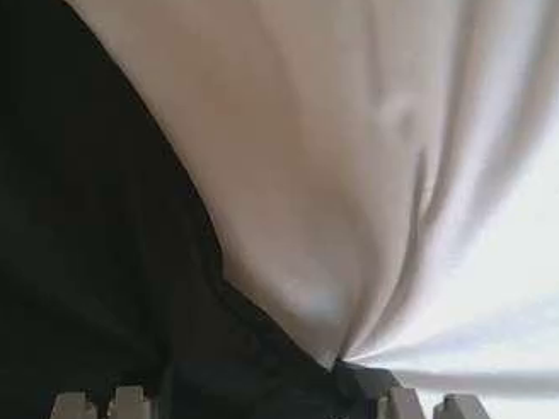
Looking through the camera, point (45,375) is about 23.1cm away.
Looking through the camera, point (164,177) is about 22.4cm away.
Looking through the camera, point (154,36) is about 21.6cm away.
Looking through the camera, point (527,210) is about 21.0cm away.
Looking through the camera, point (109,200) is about 22.1cm away.
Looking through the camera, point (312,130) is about 21.1cm away.
